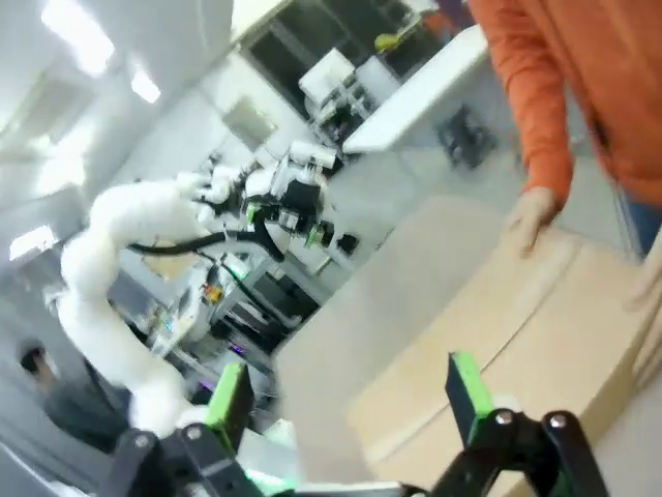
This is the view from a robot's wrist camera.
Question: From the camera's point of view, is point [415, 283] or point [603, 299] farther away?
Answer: Point [415, 283] lies farther out.

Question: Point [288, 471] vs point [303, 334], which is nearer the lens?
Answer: Looks like point [288, 471].

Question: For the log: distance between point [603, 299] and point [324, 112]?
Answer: I'd say 4074 millimetres.

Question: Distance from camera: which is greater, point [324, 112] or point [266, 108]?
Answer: Point [266, 108] lies farther out.

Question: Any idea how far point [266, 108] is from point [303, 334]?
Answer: About 4404 millimetres apart.

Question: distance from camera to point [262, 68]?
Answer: I'd estimate 4502 millimetres.

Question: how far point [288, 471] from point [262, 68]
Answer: It comes to 4835 millimetres.

